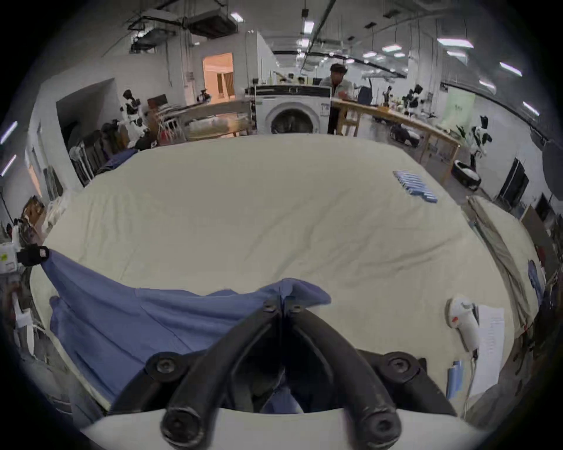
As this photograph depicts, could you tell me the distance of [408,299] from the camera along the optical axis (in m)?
0.223

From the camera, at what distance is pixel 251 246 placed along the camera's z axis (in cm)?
31.0

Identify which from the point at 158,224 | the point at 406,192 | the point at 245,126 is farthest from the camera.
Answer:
the point at 245,126

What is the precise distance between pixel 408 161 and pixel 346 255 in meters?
0.724

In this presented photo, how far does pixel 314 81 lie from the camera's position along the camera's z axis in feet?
17.294

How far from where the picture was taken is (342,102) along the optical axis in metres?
1.050

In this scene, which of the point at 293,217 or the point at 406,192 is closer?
the point at 293,217

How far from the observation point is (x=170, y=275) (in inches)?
10.34

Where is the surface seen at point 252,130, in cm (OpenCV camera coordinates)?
(-29.6, -95.1, 148.8)

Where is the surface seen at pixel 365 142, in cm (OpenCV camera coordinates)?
(45.1, -44.4, 75.7)

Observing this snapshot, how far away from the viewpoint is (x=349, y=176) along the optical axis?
48.7cm

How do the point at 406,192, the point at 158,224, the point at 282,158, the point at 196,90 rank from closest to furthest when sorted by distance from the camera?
the point at 158,224, the point at 406,192, the point at 282,158, the point at 196,90

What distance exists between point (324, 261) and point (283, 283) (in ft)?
0.302

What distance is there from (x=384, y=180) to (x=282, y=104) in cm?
103.5

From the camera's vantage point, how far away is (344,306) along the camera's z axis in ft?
0.757

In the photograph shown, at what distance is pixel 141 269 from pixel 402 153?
3.899 ft

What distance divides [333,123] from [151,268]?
155.8 centimetres

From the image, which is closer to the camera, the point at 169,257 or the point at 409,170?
the point at 169,257

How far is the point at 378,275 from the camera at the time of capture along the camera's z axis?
10.29 inches

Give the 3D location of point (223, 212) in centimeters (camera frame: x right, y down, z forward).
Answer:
(-13.5, -3.0, 37.5)

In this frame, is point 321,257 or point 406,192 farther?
point 406,192

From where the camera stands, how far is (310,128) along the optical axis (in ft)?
4.046

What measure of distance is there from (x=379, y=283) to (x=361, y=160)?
1.686 feet
